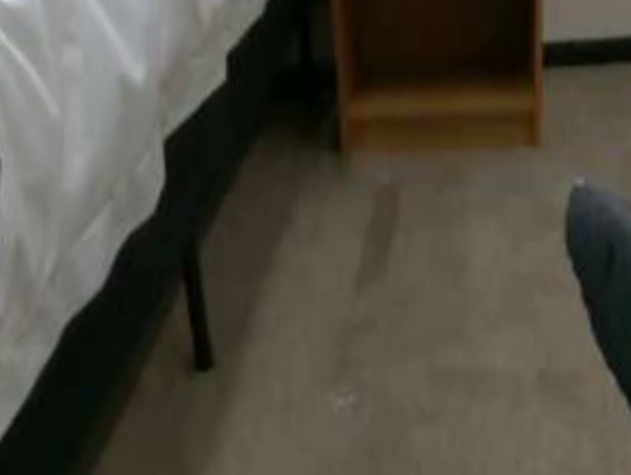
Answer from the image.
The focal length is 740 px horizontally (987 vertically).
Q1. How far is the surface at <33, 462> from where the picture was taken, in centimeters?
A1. 56.1 centimeters from the camera.

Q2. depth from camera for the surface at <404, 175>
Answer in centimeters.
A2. 147.2 centimeters.

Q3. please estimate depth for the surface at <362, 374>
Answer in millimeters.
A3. Depth: 1021 millimeters.

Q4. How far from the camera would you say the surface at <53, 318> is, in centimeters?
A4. Roughly 51.4 centimeters.

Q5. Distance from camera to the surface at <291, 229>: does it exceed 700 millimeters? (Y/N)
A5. Y

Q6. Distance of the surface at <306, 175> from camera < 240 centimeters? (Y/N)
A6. Y

